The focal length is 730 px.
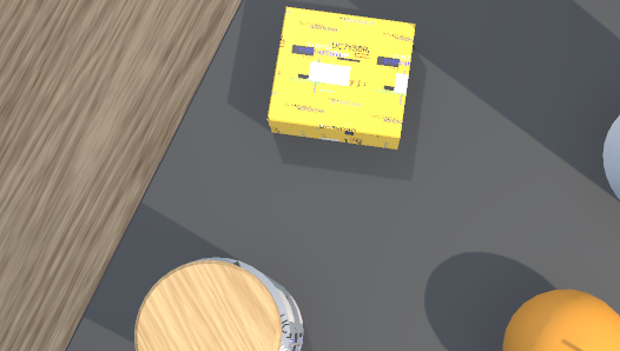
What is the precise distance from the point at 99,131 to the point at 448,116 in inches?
34.43

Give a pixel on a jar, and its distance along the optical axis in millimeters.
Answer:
(217, 333), 352 millimeters

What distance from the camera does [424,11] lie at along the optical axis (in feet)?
1.68

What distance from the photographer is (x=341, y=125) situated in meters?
0.47

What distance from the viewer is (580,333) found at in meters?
0.40

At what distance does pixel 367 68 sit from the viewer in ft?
1.55

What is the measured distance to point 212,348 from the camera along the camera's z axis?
35.0 cm

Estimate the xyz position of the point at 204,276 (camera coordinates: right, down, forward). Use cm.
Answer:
(-5.1, 4.9, 35.8)

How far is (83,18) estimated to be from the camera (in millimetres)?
1294

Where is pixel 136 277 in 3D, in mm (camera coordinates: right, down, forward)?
(-114, 67, 486)

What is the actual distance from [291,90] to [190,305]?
17.3 cm

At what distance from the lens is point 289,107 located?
1.548 feet

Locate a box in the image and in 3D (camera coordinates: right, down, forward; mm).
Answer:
[341,78], at (20, -62, 474)

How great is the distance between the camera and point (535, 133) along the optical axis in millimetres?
490
